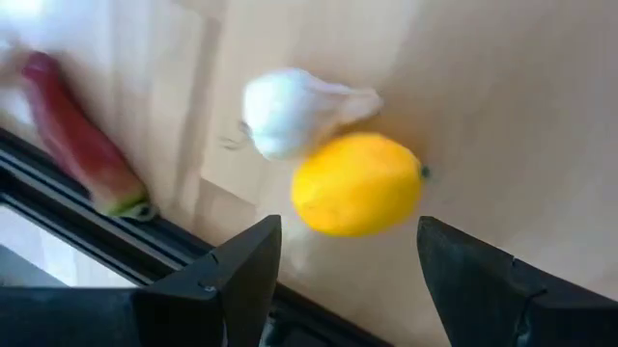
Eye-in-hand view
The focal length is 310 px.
Prompt: Would the red chili near x=78, y=135 be in the half of this photo touching the neighbouring image if the neighbour went on the left?
Response: yes

Prompt: If a laser pointer's dot moved from the lemon to the red chili near x=78, y=135 on a screen displaying this picture, would it travel left or right?
Response: left

Prompt: Printing this photo line by line beginning at the top, would the lemon start printing earlier than the garlic bulb?
Response: no

Prompt: If the camera's view of one object were obstructed by the other after lining them up, which would be doing the obstructing, the lemon or the red chili near x=78, y=135?
Response: the lemon

